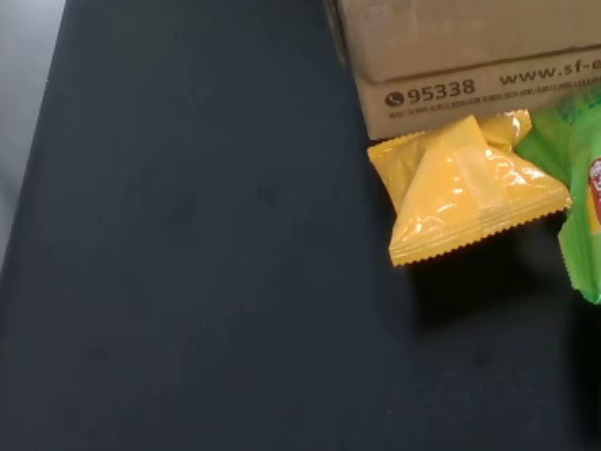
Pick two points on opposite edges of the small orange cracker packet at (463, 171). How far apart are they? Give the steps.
True size ≈ 4.9 cm
Edge pixels: (449, 125), (483, 238)
Apparent size = √((483 - 449)² + (238 - 125)²) = 118 px
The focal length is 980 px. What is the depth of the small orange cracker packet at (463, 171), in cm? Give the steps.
Depth = focal length · true size / apparent size = 980 · 4.9 / 118 = 40.7 cm
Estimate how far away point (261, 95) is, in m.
0.489
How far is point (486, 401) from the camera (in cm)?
34.2
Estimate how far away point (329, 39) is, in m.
0.513
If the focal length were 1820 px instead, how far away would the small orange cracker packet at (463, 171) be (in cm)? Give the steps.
Depth = focal length · true size / apparent size = 1820 · 4.9 / 118 = 75.6 cm
